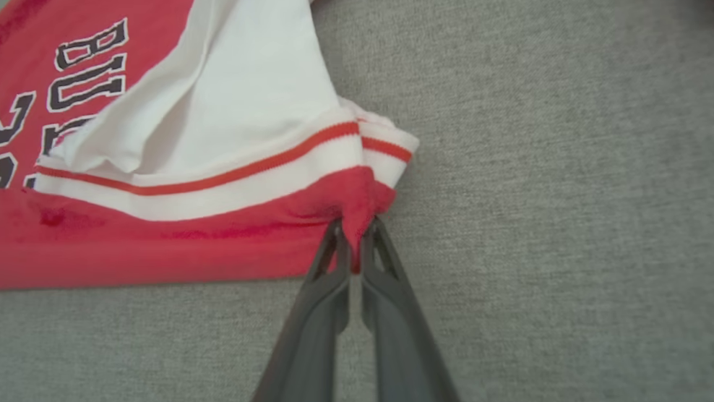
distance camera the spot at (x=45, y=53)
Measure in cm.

21.4 cm

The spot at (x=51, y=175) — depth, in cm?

15.1 cm

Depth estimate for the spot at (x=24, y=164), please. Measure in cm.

18.3 cm

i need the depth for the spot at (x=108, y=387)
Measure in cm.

13.6 cm

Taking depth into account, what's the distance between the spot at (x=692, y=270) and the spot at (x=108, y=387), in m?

0.203 m

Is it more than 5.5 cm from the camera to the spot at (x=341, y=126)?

Yes

